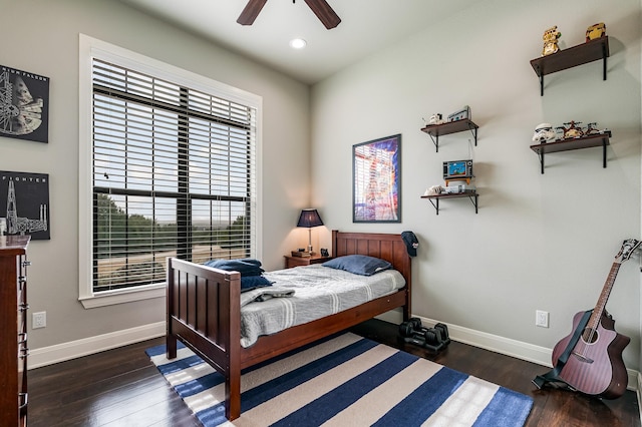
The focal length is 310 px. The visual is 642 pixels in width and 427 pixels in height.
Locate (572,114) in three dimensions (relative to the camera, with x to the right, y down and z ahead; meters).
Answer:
(1.87, -0.74, 2.30)

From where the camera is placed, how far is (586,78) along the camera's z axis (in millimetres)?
2254

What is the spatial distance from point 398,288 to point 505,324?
946mm

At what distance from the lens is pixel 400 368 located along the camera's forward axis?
231 cm

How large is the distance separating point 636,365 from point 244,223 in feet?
11.8

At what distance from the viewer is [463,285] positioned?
287cm

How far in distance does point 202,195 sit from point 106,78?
1319 mm

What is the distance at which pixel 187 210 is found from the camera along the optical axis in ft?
10.5

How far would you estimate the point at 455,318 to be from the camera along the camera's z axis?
9.59 ft

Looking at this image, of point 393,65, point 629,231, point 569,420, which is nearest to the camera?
point 569,420

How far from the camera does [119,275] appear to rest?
2781mm

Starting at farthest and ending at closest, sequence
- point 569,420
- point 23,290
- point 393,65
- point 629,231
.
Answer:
point 393,65 > point 629,231 > point 569,420 > point 23,290

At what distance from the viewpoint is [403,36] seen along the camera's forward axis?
330 cm

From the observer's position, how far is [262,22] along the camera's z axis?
9.86ft

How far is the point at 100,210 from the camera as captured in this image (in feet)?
8.82

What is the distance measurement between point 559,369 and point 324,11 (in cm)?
291

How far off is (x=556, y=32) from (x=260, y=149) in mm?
2963

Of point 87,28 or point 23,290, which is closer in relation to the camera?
point 23,290

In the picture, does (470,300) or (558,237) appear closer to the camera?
(558,237)

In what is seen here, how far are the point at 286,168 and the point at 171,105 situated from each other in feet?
5.01

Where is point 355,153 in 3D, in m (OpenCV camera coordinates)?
(0.42, -0.73, 3.79)

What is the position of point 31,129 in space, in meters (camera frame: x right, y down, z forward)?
(-2.18, -0.63, 2.33)

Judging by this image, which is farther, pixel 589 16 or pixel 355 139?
pixel 355 139
